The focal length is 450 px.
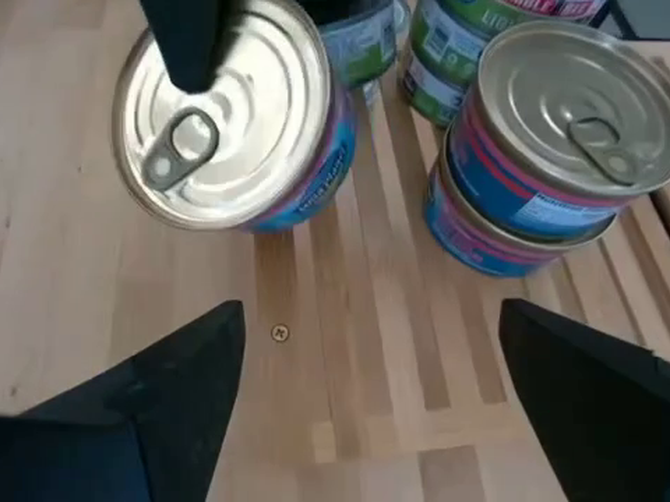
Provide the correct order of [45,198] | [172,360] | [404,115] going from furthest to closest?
[45,198], [404,115], [172,360]

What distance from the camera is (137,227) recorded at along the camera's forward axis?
402mm

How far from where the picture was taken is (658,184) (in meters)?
0.166

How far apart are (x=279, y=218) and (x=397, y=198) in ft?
0.333

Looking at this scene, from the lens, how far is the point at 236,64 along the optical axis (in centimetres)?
15.6

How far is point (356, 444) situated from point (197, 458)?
0.126 meters

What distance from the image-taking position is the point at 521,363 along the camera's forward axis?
0.097 meters

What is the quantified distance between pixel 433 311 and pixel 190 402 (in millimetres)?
165

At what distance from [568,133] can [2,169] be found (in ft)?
1.515

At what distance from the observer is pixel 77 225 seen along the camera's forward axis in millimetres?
395

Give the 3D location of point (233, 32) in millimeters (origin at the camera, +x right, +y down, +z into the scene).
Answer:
(-35, -76, 157)

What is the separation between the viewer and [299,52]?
0.491 feet

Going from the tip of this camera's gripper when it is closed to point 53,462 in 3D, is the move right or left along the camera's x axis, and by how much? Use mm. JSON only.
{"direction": "left", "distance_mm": 35}

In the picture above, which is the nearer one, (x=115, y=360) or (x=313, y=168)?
(x=313, y=168)

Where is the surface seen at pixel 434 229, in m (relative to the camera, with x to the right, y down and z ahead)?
(0.051, -0.011, 0.235)

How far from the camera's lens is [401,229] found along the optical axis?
242 millimetres

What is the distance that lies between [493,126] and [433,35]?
8.8 centimetres

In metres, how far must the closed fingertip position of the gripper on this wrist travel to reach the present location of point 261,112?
0.085

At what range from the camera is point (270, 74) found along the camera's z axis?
15.2 cm

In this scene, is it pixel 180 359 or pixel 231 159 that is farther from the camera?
pixel 231 159

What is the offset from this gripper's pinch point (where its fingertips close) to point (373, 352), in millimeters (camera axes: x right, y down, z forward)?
(10, 28, 101)

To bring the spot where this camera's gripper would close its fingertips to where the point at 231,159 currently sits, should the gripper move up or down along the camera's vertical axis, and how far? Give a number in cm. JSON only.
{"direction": "up", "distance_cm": 5.0}

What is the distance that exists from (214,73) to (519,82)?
117 millimetres

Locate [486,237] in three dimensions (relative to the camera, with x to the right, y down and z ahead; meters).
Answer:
(0.067, -0.006, 0.205)

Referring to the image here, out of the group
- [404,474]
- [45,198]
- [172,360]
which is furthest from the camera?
[45,198]

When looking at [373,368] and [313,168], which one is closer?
[313,168]

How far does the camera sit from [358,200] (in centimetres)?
24.6
